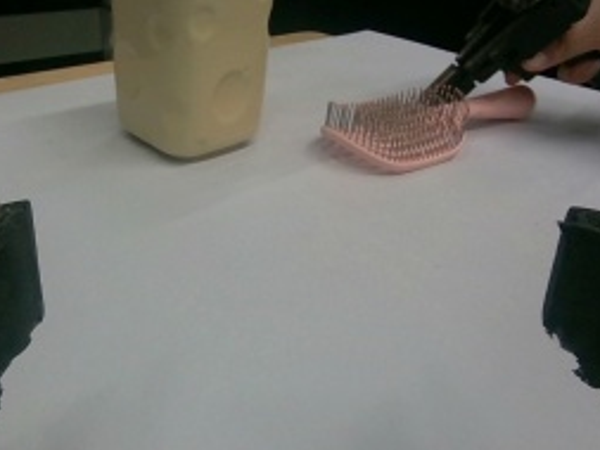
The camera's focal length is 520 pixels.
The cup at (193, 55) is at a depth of 28.8 cm.
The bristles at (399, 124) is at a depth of 38.8 cm.
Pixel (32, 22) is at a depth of 155.6 cm.
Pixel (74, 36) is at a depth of 168.2 cm.
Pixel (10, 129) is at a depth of 33.9 cm.
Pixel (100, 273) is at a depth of 22.8 cm.
